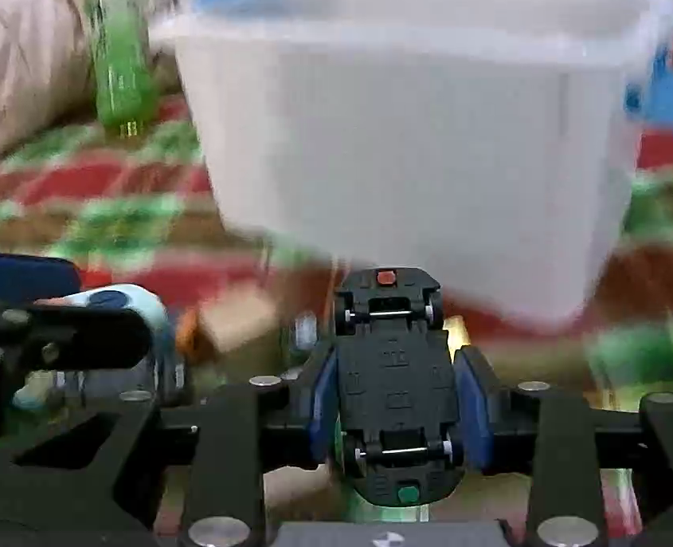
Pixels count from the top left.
**Question:** Estimate, in the real 3D scene, the distance from the black toy car at pixel (x=397, y=385) to the green bottle at pixel (x=119, y=58).
**Answer:** 20.6 in

**Question:** So how far away from us is the black toy car at pixel (x=397, y=385) in this picture?
**Answer:** 5.0 in

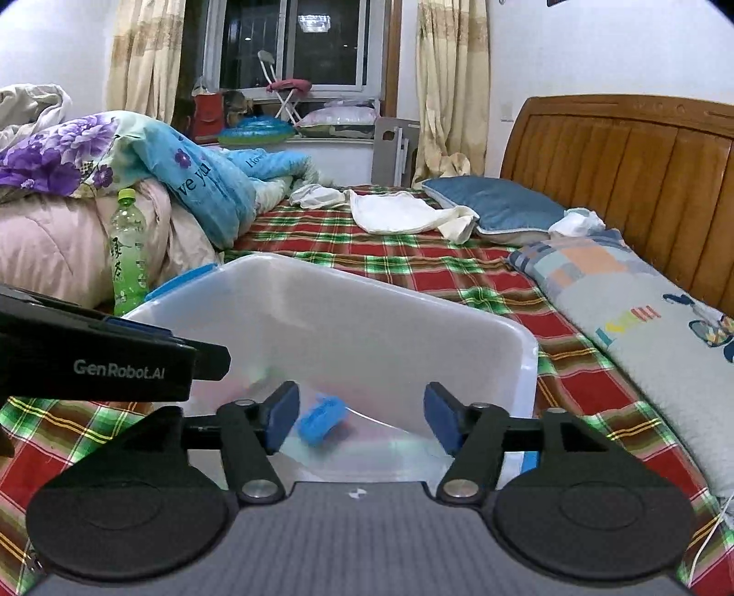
**Question:** Estimate, in the real 3D scene, the distance from the blue brick at pixel (x=321, y=420) to the bin at pixel (x=459, y=317).
**Answer:** 5.9 in

**Question:** So how far away from us is the bin at pixel (x=459, y=317) in this picture?
**Answer:** 9.7 in

